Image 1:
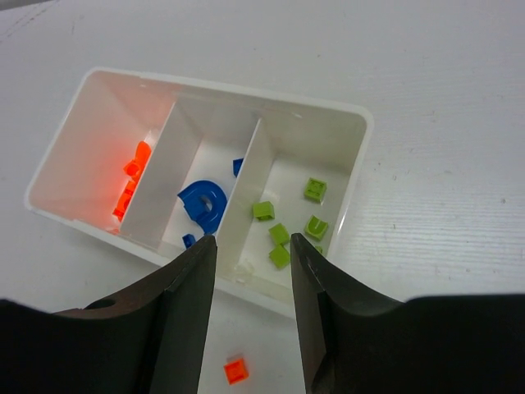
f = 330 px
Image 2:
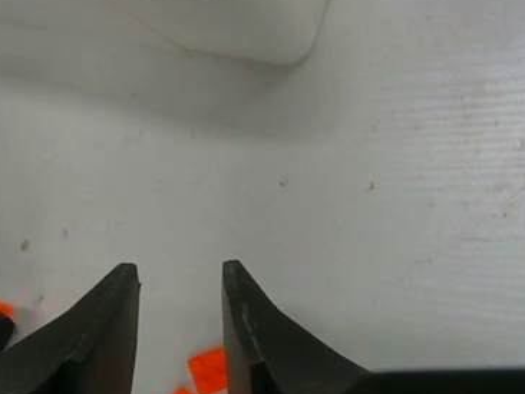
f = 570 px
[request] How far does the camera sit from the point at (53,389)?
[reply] Roughly 2.7 in.
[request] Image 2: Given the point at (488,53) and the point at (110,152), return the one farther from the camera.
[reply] The point at (110,152).
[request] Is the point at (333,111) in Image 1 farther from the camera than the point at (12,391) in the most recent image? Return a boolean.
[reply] True
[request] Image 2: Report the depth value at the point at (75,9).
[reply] Roughly 7.7 in.
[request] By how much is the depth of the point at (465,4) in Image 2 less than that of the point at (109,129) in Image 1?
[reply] 4.8 in.
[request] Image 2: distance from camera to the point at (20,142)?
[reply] Roughly 10.5 in.
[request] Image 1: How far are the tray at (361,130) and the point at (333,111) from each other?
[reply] Roughly 0.9 in.
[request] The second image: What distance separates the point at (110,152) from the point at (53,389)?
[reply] Roughly 7.5 in.
